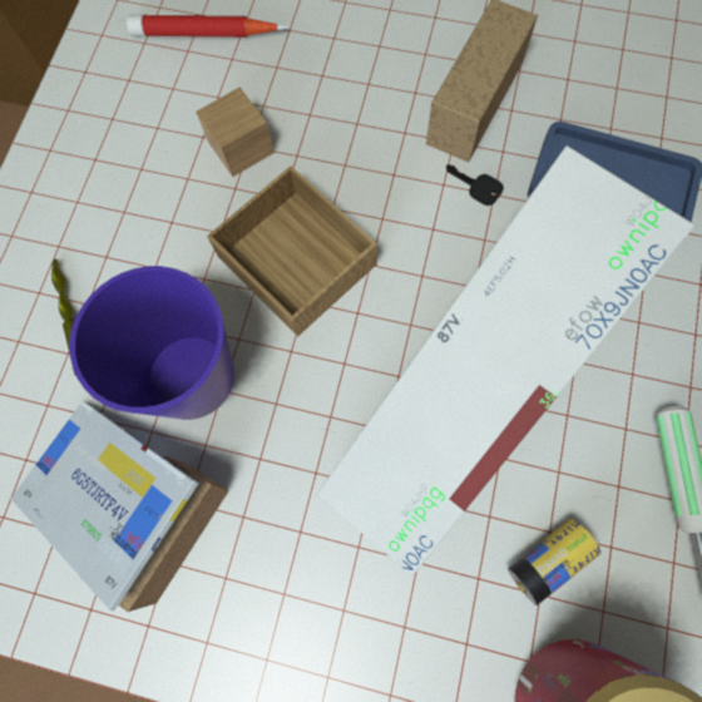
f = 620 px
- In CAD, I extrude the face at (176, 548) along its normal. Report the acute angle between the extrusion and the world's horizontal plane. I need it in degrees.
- 1°
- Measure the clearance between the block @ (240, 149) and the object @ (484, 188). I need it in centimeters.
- 13 cm
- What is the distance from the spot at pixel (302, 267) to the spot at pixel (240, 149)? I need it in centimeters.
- 10 cm
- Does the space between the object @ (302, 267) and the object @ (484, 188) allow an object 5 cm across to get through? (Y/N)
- Y
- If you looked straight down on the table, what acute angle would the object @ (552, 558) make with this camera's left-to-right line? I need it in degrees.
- 36°
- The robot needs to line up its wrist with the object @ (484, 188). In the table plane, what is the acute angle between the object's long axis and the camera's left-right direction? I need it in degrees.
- 36°
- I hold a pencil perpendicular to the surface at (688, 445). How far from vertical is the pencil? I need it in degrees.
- 7°
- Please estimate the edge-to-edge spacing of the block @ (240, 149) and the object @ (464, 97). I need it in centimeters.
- 12 cm
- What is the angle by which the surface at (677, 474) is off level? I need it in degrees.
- 53°
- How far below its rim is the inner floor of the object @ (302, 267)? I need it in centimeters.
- 3 cm
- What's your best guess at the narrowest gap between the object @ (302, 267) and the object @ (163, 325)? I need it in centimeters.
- 4 cm
